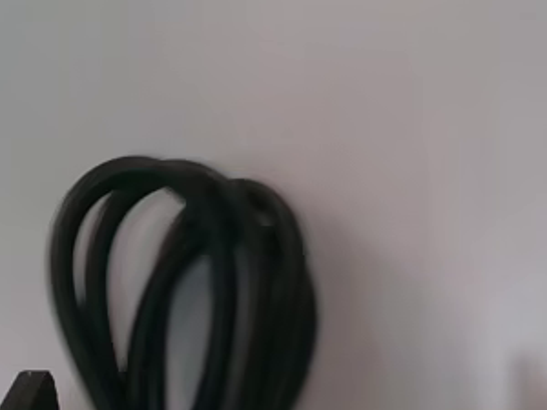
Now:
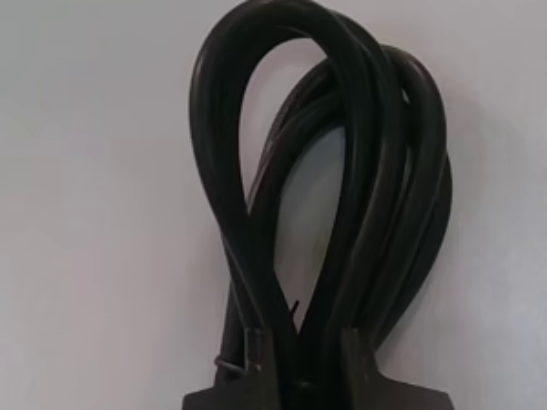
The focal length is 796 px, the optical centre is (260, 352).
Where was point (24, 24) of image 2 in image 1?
[18, 179]
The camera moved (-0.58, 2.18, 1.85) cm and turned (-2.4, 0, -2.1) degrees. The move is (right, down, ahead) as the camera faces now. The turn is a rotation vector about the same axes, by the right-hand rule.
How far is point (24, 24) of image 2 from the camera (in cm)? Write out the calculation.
Match in image 1: (18, 179)
Lens distortion: small
Corrected for the turn = (18, 179) rotated by (2.4, 0, 2.1) degrees = (23, 135)
Shift in y = 135 − 24 = 111 px
Pixels from centre = 135 − 352 = -217 px
Depth = (focal length × move down − pixels from centre × move ahead) ÷ shift = (796 × 2.18 − (-217) × 1.85) ÷ 111 = (1735.28 − (-401.45)) ÷ 111 = 2136.73 ÷ 111 = 19.2 cm
